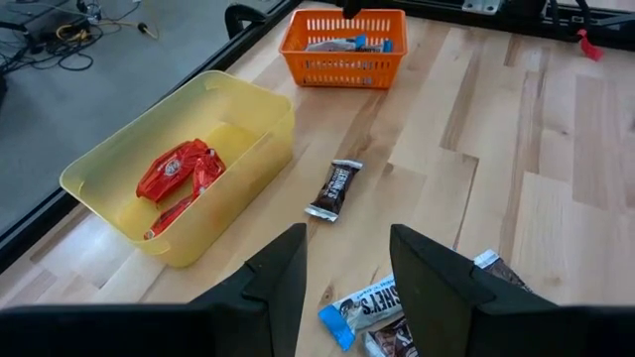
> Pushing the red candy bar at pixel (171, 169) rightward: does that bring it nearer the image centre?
yes
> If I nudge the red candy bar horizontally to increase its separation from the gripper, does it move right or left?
left
